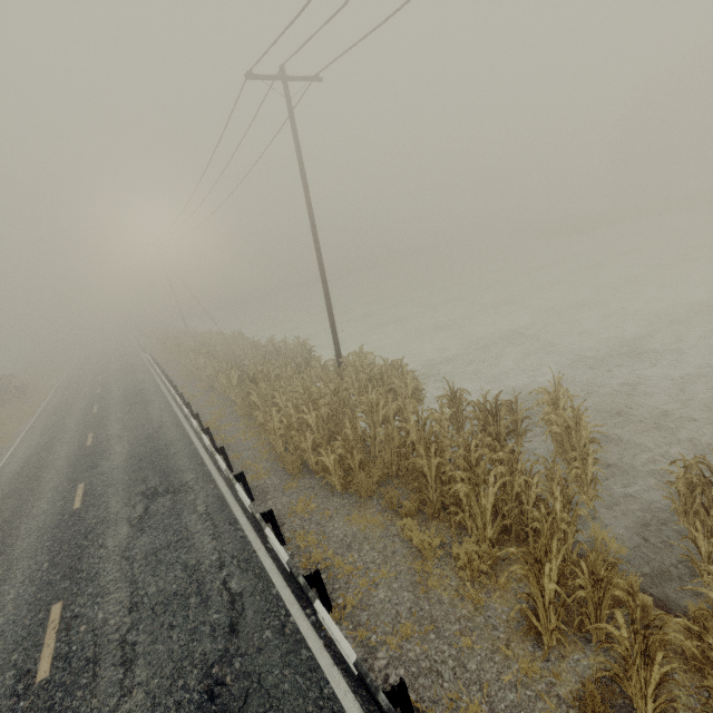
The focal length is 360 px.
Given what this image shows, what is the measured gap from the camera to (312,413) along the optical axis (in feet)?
33.3

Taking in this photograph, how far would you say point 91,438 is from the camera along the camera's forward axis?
16.0m

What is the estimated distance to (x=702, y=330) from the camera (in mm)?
12992

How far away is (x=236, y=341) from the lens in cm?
2781

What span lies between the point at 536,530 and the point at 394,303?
29.9 m

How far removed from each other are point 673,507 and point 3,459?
24381 mm

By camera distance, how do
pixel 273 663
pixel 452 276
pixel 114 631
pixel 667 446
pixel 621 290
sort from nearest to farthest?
pixel 273 663
pixel 114 631
pixel 667 446
pixel 621 290
pixel 452 276

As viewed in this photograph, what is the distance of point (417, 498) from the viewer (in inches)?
303

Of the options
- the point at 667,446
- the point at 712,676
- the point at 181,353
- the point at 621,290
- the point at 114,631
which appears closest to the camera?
the point at 712,676

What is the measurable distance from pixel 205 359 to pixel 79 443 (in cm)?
758

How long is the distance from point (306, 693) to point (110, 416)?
18611mm

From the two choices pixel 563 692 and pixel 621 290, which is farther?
pixel 621 290

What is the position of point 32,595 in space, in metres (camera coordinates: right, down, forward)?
(-6.83, 5.04, 7.52)

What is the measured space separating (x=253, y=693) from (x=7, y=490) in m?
14.1

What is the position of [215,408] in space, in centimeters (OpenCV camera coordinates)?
(-660, 243, 1670)

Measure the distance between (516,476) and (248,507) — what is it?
5298 millimetres

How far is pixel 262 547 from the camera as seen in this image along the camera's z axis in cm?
739

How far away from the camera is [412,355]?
717 inches

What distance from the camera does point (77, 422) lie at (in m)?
19.0

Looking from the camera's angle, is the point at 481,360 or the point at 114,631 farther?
the point at 481,360

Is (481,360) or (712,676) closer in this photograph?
(712,676)

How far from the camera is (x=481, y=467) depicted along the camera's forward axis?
6234mm
